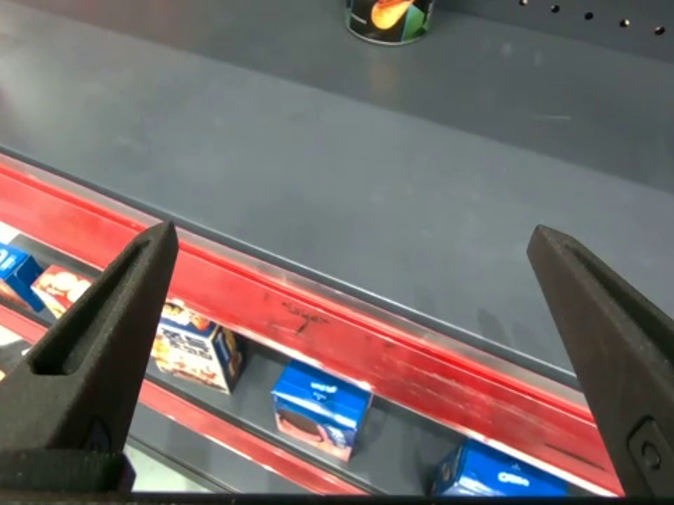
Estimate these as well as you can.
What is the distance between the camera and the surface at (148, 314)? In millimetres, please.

101 mm.

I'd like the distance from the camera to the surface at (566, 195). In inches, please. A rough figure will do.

13 in.

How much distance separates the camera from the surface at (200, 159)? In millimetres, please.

301 mm.

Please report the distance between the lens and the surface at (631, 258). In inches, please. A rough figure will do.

12 in.

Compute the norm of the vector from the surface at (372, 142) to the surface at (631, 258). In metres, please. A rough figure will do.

0.18 m.

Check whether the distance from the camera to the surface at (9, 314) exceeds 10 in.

Yes.

